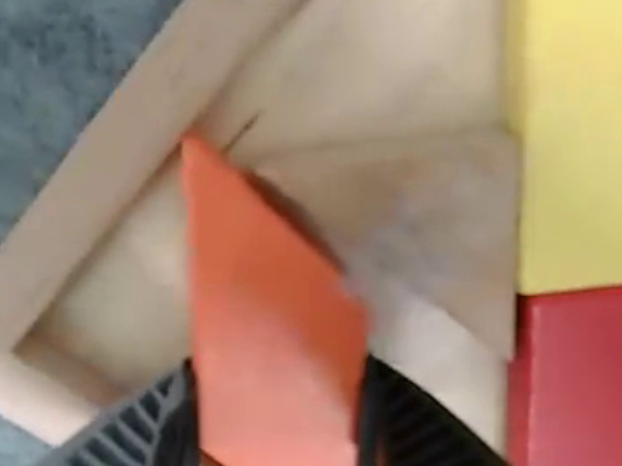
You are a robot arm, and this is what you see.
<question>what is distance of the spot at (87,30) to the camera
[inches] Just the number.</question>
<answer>3.7</answer>
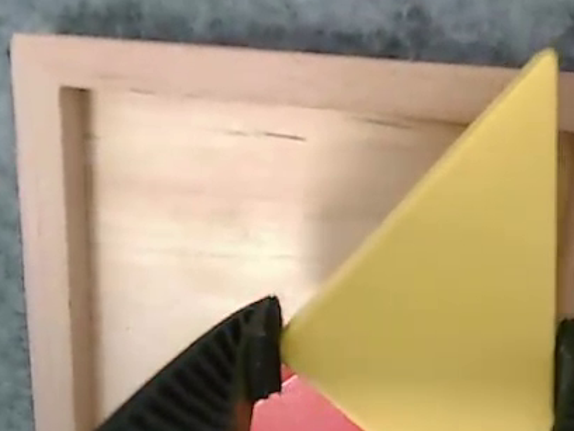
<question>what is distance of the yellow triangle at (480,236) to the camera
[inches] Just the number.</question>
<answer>4.1</answer>
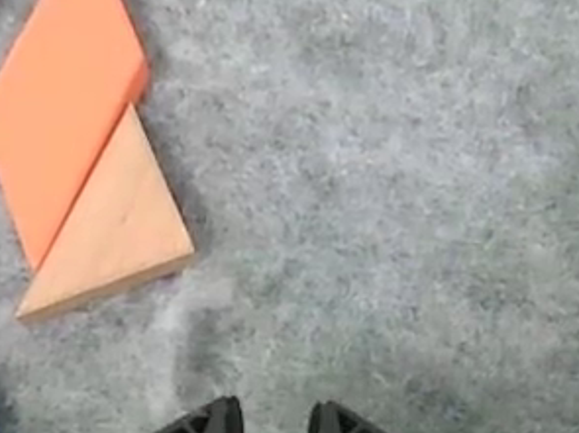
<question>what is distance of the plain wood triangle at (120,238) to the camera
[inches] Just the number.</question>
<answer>6.9</answer>
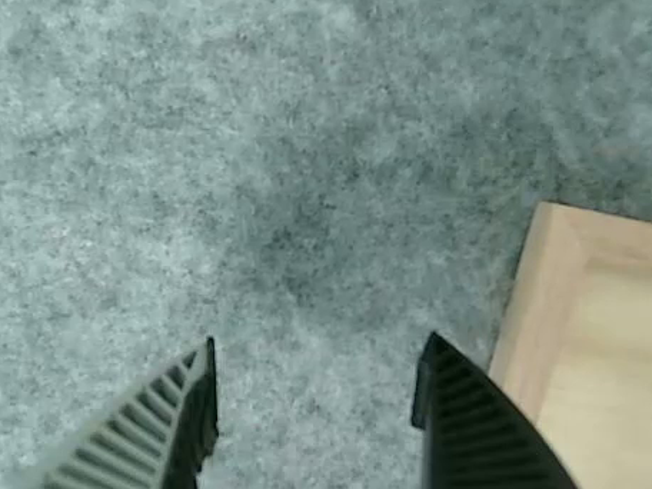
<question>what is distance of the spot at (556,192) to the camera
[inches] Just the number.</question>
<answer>5.4</answer>
